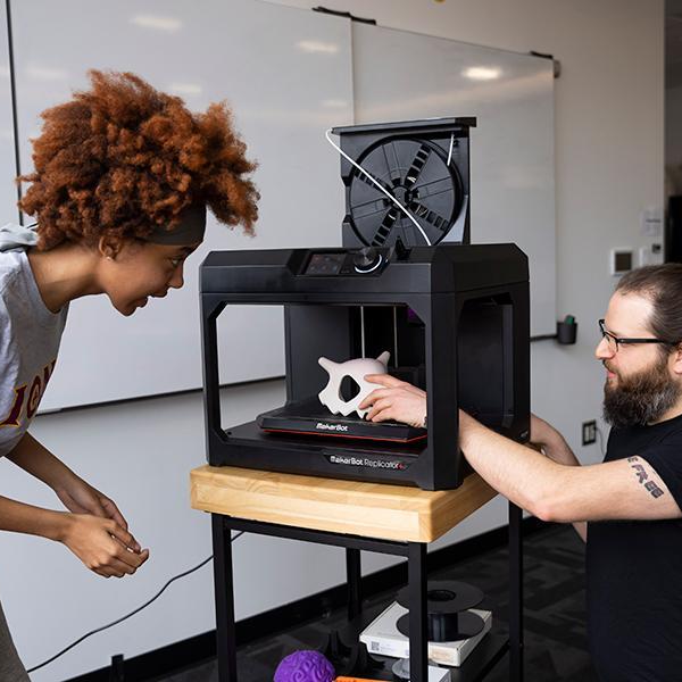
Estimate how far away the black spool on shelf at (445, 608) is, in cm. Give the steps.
Endpoints: (396, 621), (484, 621)
Real size ~ 17.0 cm
Size in pixels = 484 - 396 = 88 px
Focal length ~ 870 px
Depth = focal length * real size / size in pixels = 870 * 17.0 / 88 = 168.1 cm
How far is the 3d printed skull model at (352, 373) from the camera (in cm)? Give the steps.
Endpoints: (318, 360), (389, 359)
Real size ~ 11.4 cm
Size in pixels = sqrt((389 - 318)**2 + (360 - 359)**2) = 71 px
Depth = focal length * real size / size in pixels = 870 * 11.4 / 71 = 139.7 cm
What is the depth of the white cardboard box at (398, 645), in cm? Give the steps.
Endpoints: (365, 628), (482, 639)
Real size ~ 21.5 cm
Size in pixels = sqrt((482 - 365)**2 + (639 - 628)**2) = 118 px
Depth = focal length * real size / size in pixels = 870 * 21.5 / 118 = 158.5 cm
